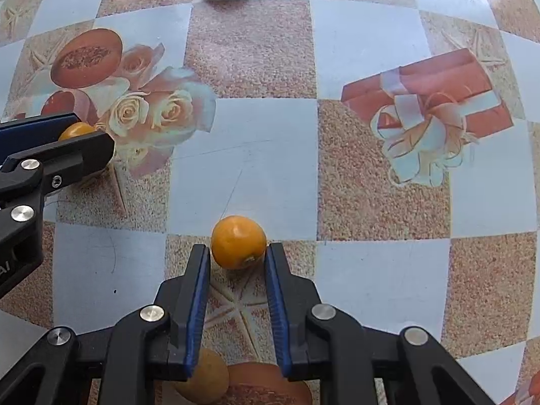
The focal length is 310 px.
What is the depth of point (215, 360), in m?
0.109
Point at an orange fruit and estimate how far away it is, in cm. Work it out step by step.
Pixel: (238, 242)
Edges: (211, 242), (266, 242)
Apparent size = 266 - 211 = 55 px
Actual size ~ 2.1 cm
Depth = focal length * actual size / apparent size = 310 * 2.1 / 55 = 11.8 cm
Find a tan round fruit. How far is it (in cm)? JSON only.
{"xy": [207, 384], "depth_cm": 10.2}
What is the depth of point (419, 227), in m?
0.120
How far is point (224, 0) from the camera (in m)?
0.154
